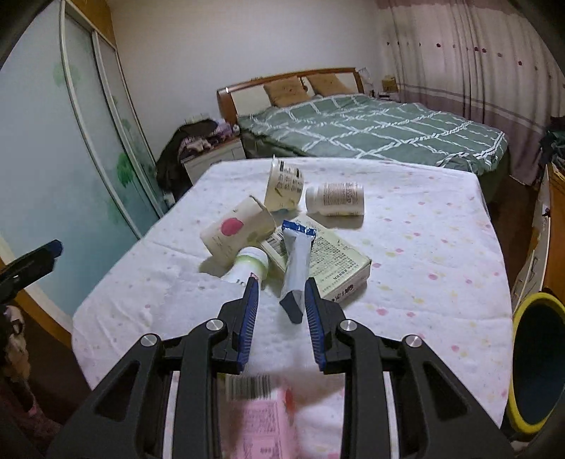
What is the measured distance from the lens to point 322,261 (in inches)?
8.48

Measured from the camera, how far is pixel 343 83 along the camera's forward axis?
2244mm

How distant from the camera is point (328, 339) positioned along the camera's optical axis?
0.239 feet

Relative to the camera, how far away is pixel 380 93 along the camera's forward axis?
8.409 feet

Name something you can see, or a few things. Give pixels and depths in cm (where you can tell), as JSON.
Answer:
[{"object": "yellow-rimmed bin", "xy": [529, 353]}, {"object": "pill bottle", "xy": [335, 200], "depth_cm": 28.8}, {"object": "flat box", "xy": [331, 262], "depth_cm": 21.1}, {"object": "white tub", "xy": [285, 185], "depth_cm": 30.3}, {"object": "blurred pink carton", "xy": [261, 423]}, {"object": "blue-grey tube", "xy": [296, 262], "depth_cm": 17.2}]

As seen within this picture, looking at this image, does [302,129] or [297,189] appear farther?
[302,129]

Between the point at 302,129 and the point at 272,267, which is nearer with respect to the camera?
the point at 272,267

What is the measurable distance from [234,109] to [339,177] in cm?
205.9

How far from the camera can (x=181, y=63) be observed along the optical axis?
154.1 centimetres

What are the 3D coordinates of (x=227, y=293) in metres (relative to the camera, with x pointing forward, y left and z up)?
(0.151, 0.038, -0.046)

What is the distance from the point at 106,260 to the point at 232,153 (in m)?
1.57

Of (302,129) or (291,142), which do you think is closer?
(291,142)

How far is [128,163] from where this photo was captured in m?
1.19

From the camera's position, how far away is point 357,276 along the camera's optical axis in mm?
199

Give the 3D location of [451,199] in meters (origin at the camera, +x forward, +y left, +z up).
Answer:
(0.268, -0.276, 0.051)

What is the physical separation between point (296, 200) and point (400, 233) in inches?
6.16

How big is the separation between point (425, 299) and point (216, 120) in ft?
7.48

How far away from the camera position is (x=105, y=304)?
26.3cm
